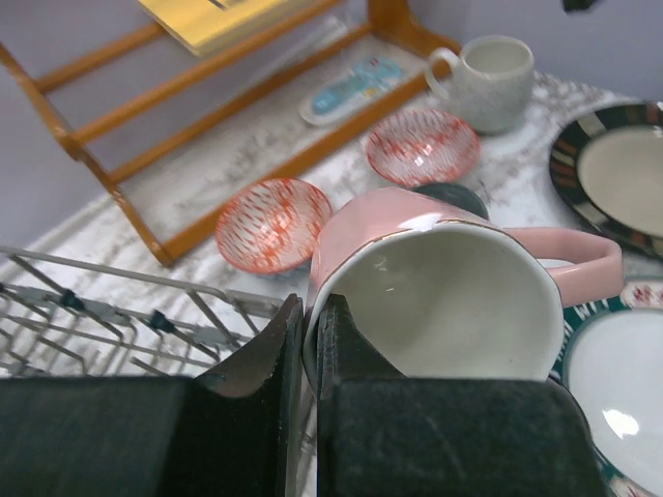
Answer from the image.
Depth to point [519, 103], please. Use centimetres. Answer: around 46.9 centimetres
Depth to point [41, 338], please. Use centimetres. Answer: around 41.7 centimetres
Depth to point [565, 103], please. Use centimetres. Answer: around 52.7 centimetres
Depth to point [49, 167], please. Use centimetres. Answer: around 48.9 centimetres
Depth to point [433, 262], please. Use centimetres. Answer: around 17.6 centimetres
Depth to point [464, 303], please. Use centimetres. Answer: around 16.6 centimetres
